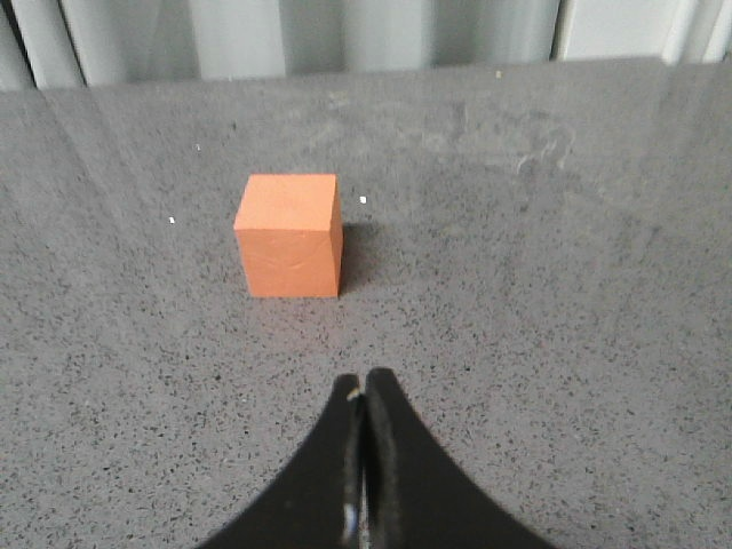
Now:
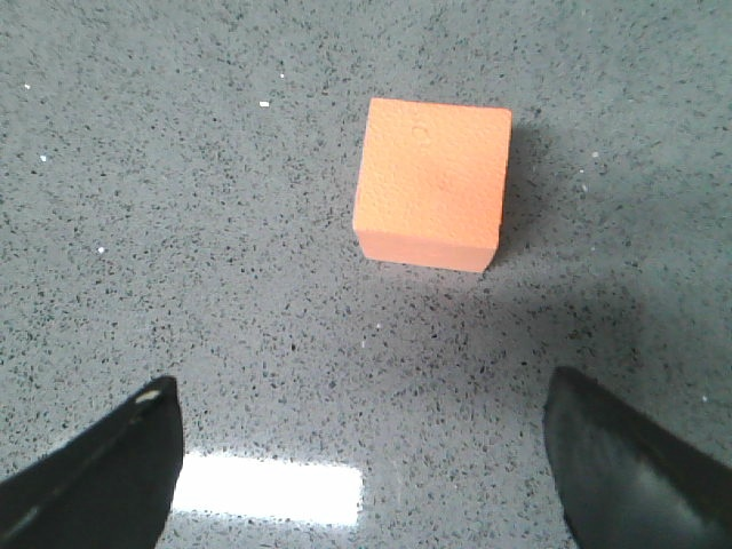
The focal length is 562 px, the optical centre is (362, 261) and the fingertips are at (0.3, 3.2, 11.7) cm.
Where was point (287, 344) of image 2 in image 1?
[182, 356]
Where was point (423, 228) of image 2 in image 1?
[281, 224]
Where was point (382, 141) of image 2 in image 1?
[256, 191]
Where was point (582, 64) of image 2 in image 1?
[395, 195]
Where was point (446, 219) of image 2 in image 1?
[296, 219]
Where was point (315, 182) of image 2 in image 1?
[215, 260]
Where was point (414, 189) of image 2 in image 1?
[276, 209]
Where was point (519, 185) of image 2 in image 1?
[361, 251]
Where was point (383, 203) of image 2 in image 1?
[256, 215]
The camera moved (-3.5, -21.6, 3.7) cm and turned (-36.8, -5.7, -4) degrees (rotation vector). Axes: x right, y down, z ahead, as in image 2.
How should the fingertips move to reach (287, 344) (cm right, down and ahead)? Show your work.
Match in image 1: (182, 356)
Lens distortion: small
Without the rotation = (182, 356) rotated by (36.8, 5.7, 4) degrees = (234, -38)
Disparity in y = -38 - 344 = -382 px
Pixels from centre = -38 - 261 = -299 px
Depth = (focal length * move down - pixels from centre * move ahead) / disparity = (562 * (-21.6) - (-299) * 3.7) / (-382) = (-12139.2 - (-1106.3)) / (-382) = -11032.9 / (-382) = 28.9 cm
Right of the camera = (x - centre x) * depth / focal length = (287 - 362) * 28.9 / 562 = -3.9 cm
Down from the camera = (y - centre y) * depth / focal length = (344 - 261) * 28.9 / 562 = 4.3 cm
From the fingertips = (right, down, depth) - fingertips = (-3.9, 4.3, 28.9) - (0.3, 3.2, 11.7) = (-4.2, 1.1, 17.2) cm
Is that point where the fingertips would close? no
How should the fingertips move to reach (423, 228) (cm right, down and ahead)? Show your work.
Match in image 1: (281, 224)
Lens distortion: small
Without the rotation = (281, 224) rotated by (36.8, 5.7, 4) degrees = (342, -223)
Disparity in y = -223 - 228 = -451 px
Pixels from centre = -223 - 261 = -484 px
Depth = (focal length * move down - pixels from centre * move ahead) / disparity = (562 * (-21.6) - (-484) * 3.7) / (-451) = (-12139.2 - (-1790.8)) / (-451) = -10348.4 / (-451) = 22.9 cm
Right of the camera = (x - centre x) * depth / focal length = (423 - 362) * 22.9 / 562 = 2.5 cm
Down from the camera = (y - centre y) * depth / focal length = (228 - 261) * 22.9 / 562 = -1.3 cm
From the fingertips = (right, down, depth) - fingertips = (2.5, -1.3, 22.9) - (0.3, 3.2, 11.7) = (2.2, -4.5, 11.2) cm
Is that point where the fingertips would close? no
